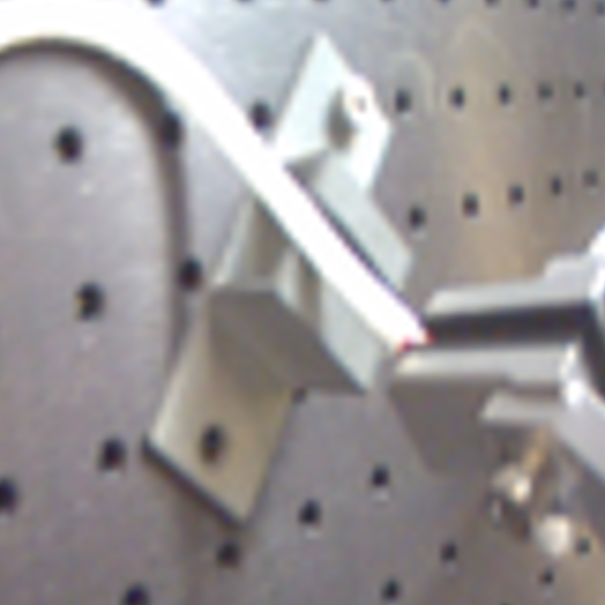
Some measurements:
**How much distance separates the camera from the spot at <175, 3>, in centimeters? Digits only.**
17.1

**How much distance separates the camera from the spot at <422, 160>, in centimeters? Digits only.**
22.1

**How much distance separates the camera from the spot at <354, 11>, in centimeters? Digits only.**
20.5

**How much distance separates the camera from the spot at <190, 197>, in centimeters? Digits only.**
17.3

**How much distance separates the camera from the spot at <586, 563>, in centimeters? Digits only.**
27.6

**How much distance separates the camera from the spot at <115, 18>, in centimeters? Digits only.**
15.4

